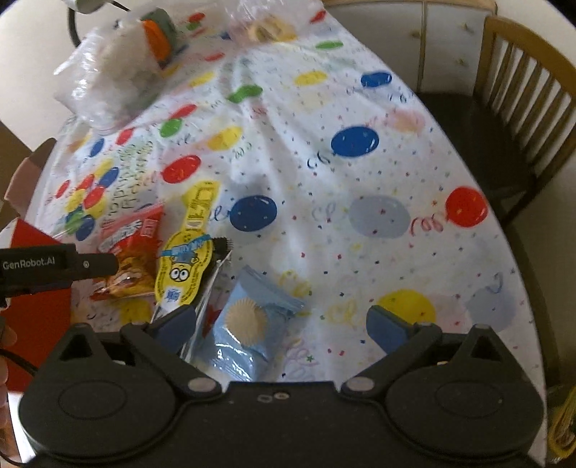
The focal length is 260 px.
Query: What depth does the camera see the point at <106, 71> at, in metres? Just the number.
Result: 0.303
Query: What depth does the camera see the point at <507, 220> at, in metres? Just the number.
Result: 0.700
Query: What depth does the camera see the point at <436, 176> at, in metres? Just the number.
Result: 0.217
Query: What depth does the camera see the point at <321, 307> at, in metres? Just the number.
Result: 0.198
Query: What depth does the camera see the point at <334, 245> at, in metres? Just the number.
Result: 0.215
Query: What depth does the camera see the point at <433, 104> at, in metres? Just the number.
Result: 0.660
